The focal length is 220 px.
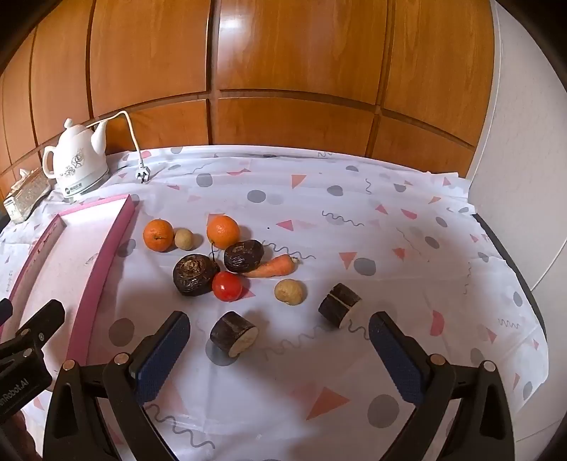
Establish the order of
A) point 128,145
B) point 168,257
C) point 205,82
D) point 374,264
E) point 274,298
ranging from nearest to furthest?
point 274,298 < point 168,257 < point 374,264 < point 205,82 < point 128,145

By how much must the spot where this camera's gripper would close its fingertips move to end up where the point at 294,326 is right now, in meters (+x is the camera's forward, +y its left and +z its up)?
(0.063, -0.013, -0.036)

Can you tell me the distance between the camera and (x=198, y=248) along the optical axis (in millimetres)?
257

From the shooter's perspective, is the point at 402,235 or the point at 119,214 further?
the point at 402,235

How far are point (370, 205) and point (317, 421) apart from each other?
342mm

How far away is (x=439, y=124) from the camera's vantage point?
0.395 meters

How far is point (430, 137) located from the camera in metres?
0.426

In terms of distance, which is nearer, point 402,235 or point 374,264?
point 374,264

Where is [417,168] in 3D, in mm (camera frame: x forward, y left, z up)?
(492, -387, 220)

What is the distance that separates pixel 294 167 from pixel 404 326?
14.04 inches

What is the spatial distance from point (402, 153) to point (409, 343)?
560 millimetres

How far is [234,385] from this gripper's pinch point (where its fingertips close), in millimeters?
83

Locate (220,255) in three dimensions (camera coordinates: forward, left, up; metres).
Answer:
(0.253, 0.069, -0.009)

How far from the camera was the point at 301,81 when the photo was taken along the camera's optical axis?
0.371m

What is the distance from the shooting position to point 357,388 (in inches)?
5.77

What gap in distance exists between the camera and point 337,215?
13.24 inches

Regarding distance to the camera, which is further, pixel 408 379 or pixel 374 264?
pixel 374 264

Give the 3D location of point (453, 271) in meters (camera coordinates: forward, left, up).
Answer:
(0.259, -0.272, -0.037)

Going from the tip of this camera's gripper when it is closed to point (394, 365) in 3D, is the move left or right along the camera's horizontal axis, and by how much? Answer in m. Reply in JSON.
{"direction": "right", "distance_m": 0.048}

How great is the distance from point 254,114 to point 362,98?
25.3 cm

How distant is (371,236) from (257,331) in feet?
0.726

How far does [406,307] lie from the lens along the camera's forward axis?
0.212m

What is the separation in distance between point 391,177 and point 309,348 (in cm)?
45.1

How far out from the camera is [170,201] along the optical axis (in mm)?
324

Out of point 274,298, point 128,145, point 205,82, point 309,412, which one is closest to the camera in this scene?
point 309,412

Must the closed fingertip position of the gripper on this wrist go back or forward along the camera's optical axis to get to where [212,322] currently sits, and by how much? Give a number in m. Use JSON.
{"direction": "forward", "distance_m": 0.057}

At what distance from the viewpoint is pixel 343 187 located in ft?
1.238
